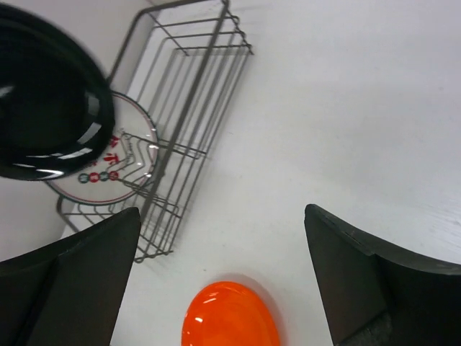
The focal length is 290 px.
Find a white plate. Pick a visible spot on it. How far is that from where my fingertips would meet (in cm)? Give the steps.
Where the fingertips would meet: at (221, 212), depth ≈ 14.9 cm
White plate: at (127, 161), depth ≈ 52.1 cm
Ahead = object depth − fingertip depth = 52.1 − 14.9 = 37.2 cm
Right of the fingertips ≈ -18.7 cm
Down from the fingertips ≈ -4.4 cm
Total distance = √(ahead² + right² + down²) = √(37.2² + (-18.7)² + (-4.4)²) = 41.9 cm
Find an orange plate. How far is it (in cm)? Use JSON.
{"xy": [226, 315], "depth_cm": 36.9}
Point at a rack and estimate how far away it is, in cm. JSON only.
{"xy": [191, 64], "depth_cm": 57.6}
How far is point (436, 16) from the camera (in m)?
0.323
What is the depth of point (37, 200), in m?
0.693
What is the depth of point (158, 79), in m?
0.635
